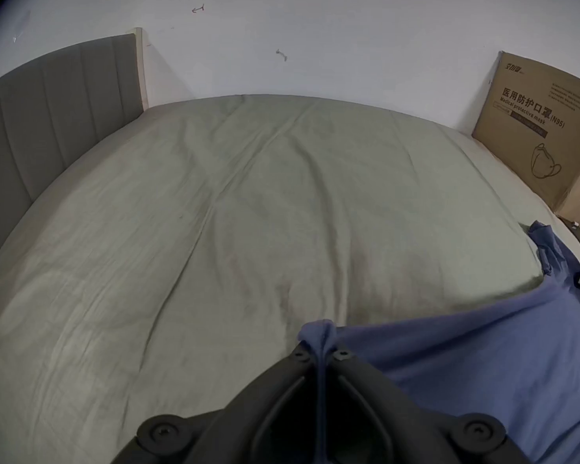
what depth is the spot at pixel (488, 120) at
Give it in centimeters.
66.7

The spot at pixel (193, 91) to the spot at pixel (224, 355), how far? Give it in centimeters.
99.2

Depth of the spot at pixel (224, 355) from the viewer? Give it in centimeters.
14.0

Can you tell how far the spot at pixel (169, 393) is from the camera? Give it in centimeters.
11.5

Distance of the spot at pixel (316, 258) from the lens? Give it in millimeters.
204

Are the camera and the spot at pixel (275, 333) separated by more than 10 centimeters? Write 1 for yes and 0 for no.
1

